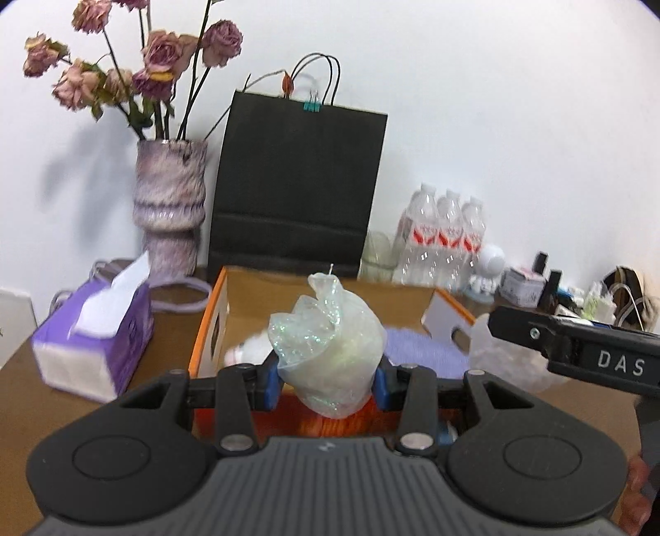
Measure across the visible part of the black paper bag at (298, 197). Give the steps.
True span ≈ 25.0 cm
Endpoints: (216, 185), (370, 209)
Apparent span = √((370 - 216)² + (209 - 185)²) = 156 px
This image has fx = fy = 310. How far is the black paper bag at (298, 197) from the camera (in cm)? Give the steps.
Distance from the camera = focal length × true span / apparent span = 310 × 25.0 / 156 = 49.7 cm
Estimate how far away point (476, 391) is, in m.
0.082
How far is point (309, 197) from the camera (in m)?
0.481
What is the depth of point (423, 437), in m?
0.061
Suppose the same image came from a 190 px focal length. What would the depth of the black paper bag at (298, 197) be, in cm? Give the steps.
Distance from the camera = focal length × true span / apparent span = 190 × 25.0 / 156 = 30.4 cm
